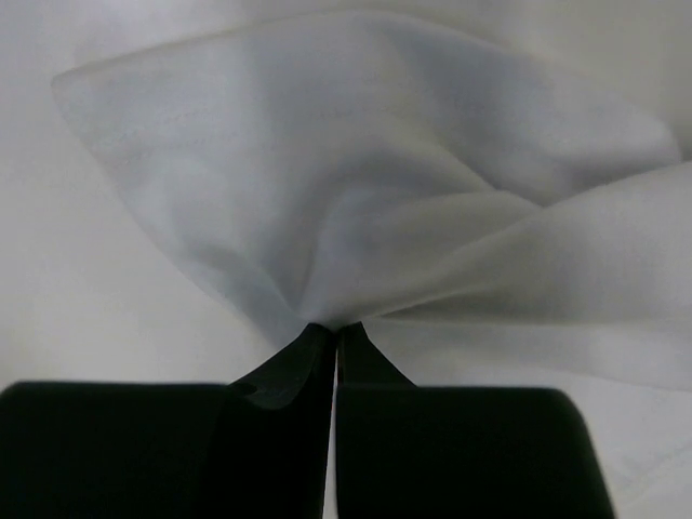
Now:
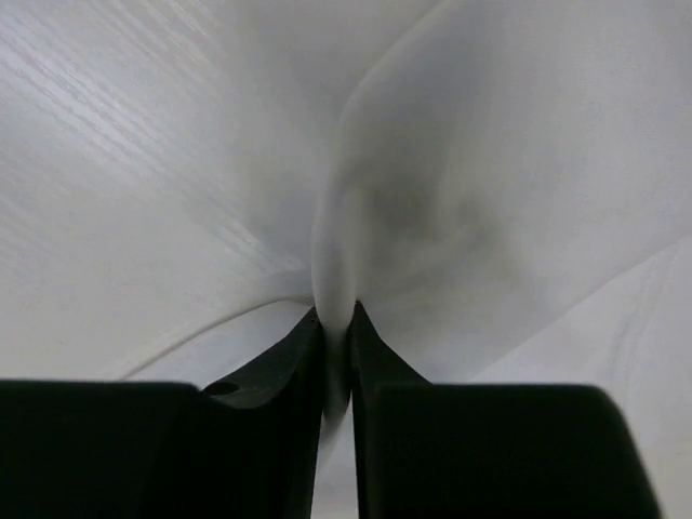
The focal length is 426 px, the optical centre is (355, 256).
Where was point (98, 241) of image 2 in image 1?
[280, 197]
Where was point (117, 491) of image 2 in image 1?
on the gripper
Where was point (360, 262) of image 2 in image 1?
[511, 317]
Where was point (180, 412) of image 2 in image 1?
on the gripper
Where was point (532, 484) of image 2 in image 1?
on the gripper
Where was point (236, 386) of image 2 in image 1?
on the gripper
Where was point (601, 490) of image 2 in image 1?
on the gripper
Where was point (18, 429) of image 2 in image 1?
on the gripper
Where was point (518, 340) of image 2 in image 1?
hidden
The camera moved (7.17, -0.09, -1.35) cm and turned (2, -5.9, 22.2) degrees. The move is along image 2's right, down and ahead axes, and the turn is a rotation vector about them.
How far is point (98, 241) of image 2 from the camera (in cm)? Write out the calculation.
Match in image 1: (280, 197)
Lens distortion: small
Corrected for the turn = (280, 197) rotated by (-2, 5.9, -22.2) degrees = (310, 236)
Disparity in x = 310 - 98 = 212 px
Pixels from centre = 310 - 355 = -45 px
Depth = (focal length * move right - pixels from centre * move ahead) / disparity = (426 * 7.17 - (-45) * (-1.35)) / 212 = (3054.42 - 60.75) / 212 = 2993.67 / 212 = 14.1 cm
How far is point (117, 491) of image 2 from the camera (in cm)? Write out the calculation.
Match in image 1: it moves with the camera, so can't triangulate
Estimated depth ≈ 2.9 cm
